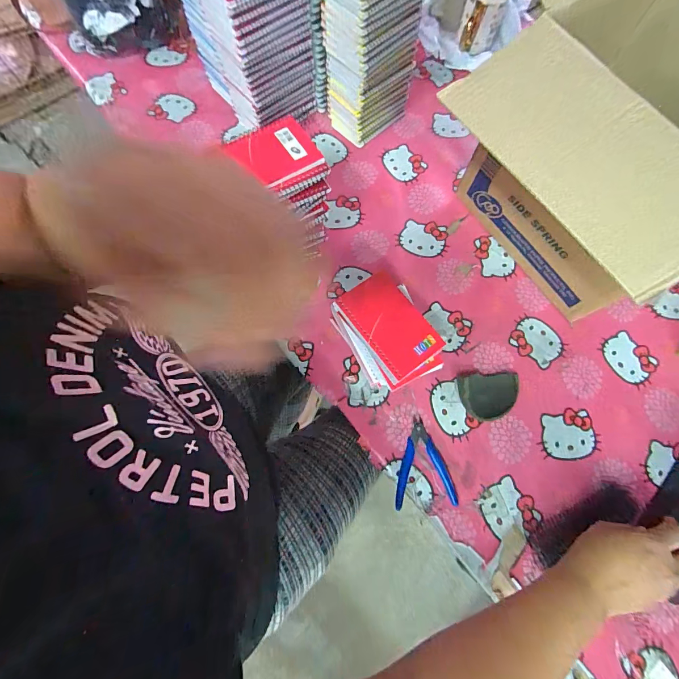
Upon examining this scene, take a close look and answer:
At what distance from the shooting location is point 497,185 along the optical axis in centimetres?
53.3

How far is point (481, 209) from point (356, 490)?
50.0 cm

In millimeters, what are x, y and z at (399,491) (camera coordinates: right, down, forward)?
(84, 210, 493)

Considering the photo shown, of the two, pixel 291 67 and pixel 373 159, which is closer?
pixel 291 67

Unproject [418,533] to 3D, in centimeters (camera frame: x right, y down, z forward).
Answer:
(24.0, 57.9, 106.8)

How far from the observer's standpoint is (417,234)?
0.604 metres

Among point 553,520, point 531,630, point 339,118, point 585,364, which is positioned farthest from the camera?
point 339,118

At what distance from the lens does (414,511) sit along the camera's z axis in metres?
1.115

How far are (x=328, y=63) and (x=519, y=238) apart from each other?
0.429 meters

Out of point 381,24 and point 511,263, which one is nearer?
point 381,24

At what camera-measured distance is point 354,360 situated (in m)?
0.541

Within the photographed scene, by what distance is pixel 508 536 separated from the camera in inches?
18.57

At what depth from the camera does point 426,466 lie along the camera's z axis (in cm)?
49.9

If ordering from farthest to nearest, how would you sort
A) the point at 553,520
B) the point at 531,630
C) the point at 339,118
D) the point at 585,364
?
the point at 339,118
the point at 585,364
the point at 553,520
the point at 531,630

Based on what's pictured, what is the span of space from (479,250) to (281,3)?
1.551ft

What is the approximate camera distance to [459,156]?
25.64 inches

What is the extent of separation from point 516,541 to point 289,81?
797 millimetres

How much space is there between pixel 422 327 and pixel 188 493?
0.311 meters

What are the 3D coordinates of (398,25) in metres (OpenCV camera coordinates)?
(0.091, -0.478, 0.503)

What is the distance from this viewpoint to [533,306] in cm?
56.6

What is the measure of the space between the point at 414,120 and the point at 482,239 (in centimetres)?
28.5

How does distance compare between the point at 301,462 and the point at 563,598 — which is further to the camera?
the point at 301,462

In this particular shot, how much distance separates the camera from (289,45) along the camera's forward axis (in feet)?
1.748
